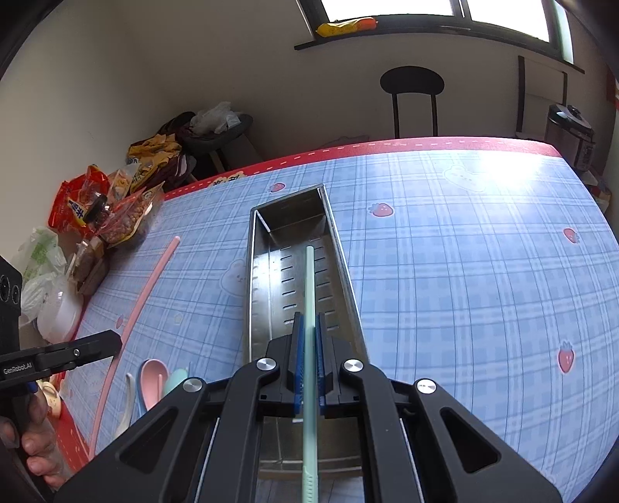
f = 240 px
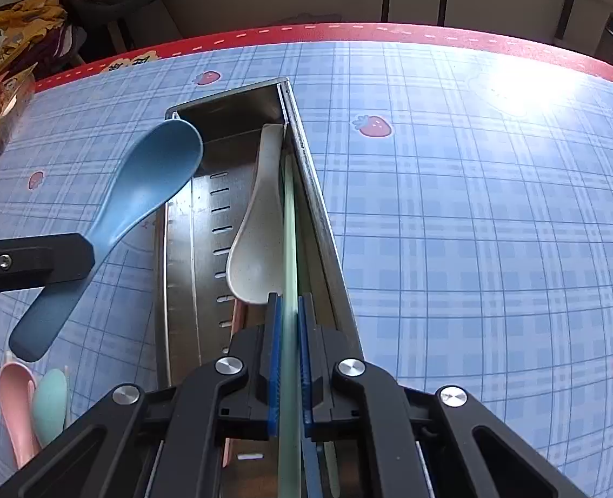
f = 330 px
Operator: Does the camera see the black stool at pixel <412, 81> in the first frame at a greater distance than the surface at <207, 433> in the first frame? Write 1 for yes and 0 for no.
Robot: 1
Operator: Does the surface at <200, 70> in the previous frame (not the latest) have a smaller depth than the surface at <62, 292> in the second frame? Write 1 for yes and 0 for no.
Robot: 0
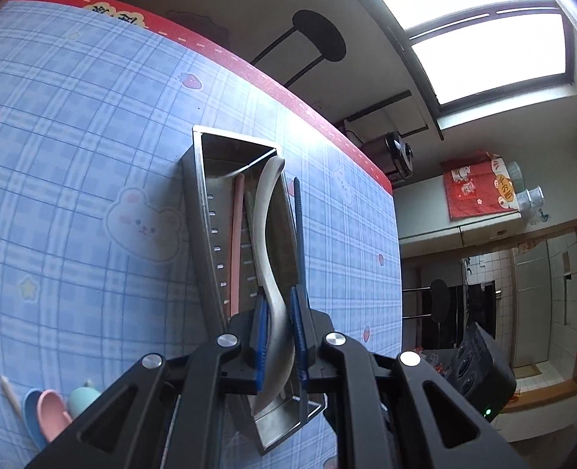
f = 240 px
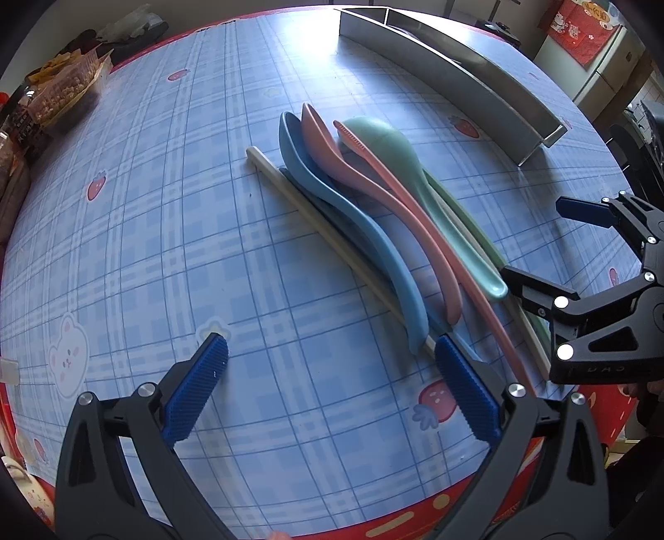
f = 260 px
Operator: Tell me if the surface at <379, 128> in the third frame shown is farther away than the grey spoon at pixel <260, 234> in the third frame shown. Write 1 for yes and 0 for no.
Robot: 1
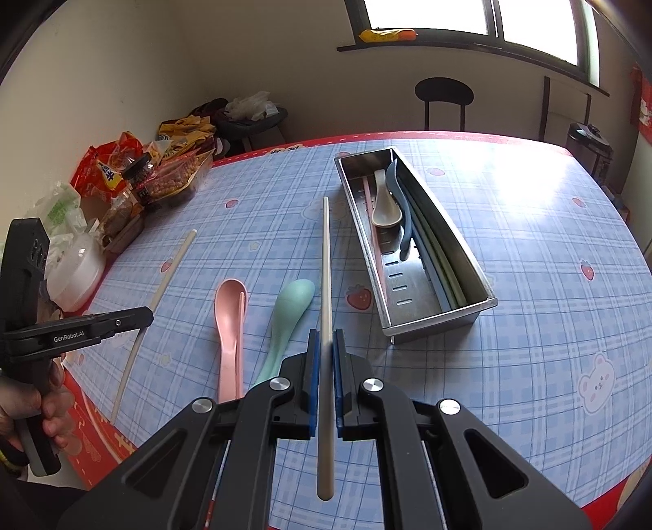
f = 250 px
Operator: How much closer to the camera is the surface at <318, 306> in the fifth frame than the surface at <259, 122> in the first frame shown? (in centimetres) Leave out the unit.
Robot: 78.7
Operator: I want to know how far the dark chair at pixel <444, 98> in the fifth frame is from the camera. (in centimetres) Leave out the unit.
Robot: 75.5
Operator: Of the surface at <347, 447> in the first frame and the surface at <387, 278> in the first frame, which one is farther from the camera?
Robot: surface at <387, 278> in the first frame
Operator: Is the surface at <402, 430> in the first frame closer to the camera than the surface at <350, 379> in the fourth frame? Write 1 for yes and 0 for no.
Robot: 1
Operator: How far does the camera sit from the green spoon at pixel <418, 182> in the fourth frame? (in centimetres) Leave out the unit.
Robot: 13.6
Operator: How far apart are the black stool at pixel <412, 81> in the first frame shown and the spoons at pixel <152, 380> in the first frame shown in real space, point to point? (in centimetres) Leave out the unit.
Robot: 106.2
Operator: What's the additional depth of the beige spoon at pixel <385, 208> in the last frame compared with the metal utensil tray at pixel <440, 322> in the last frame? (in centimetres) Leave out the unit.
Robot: 13.2
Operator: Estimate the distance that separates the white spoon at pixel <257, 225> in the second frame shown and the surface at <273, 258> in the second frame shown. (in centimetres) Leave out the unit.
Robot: 2.4
